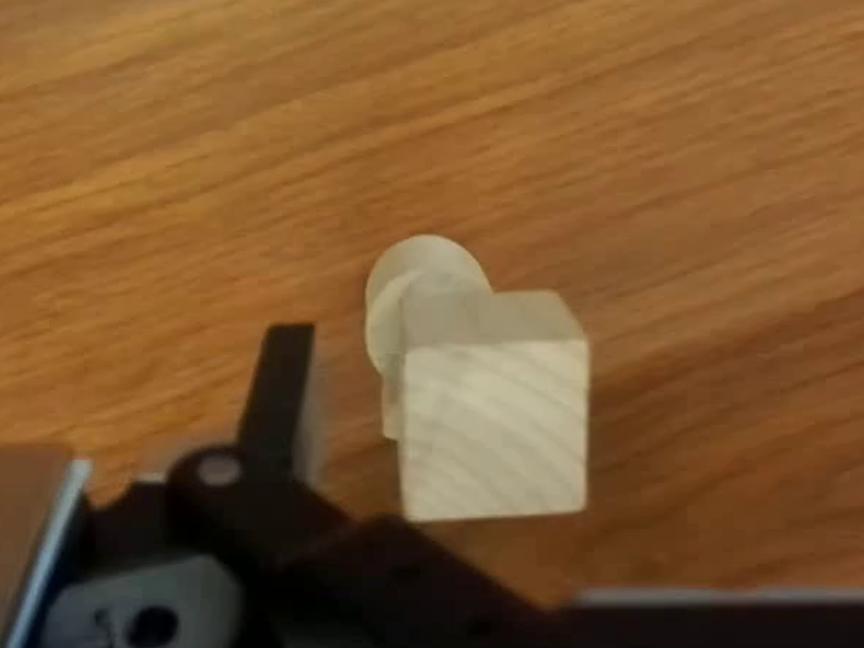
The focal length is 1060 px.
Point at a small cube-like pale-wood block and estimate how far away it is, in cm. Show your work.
Pixel: (493, 367)
Edge pixels: (400, 405), (586, 405)
Size in pixels = 586 - 400 = 186 px
Real size ~ 3.2 cm
Depth = focal length * real size / size in pixels = 1060 * 3.2 / 186 = 18.2 cm
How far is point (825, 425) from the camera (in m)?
0.264
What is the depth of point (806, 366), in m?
0.260
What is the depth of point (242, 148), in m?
0.240
